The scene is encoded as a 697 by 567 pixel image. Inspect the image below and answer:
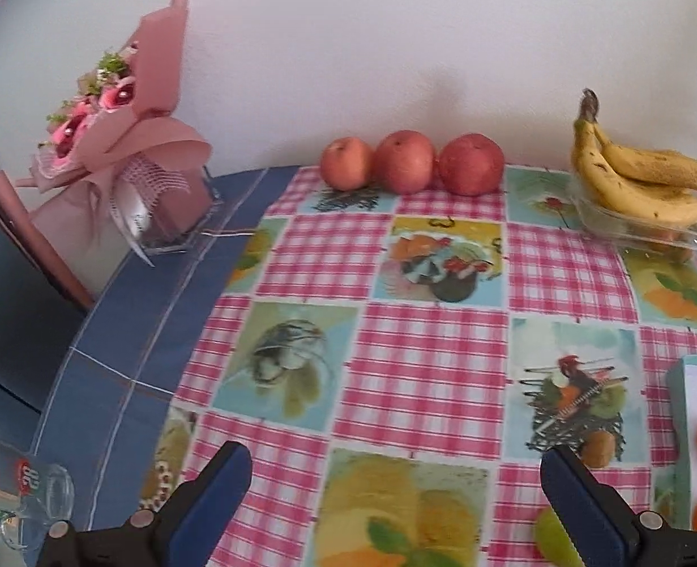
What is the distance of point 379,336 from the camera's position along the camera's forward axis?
287mm

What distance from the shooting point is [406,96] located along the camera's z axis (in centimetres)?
41.0

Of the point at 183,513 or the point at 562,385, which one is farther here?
the point at 562,385

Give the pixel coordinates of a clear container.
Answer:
(654, 232)

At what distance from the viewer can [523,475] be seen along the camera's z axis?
7.31 inches

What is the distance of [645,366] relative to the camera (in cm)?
20.3

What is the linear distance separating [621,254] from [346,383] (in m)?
0.31

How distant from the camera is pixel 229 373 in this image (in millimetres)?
301

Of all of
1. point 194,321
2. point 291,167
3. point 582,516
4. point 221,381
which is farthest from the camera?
point 291,167

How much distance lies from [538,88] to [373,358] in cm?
37.6

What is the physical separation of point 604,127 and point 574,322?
287mm

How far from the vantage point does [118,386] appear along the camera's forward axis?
1.088 feet

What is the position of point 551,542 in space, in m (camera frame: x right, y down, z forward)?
(0.114, 0.145, 0.132)

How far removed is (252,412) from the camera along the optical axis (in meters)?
0.27

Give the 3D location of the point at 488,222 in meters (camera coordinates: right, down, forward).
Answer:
(0.147, -0.069, 0.350)

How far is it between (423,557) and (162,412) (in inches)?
10.62

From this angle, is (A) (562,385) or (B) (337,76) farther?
(B) (337,76)

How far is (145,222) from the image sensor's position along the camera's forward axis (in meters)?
0.35
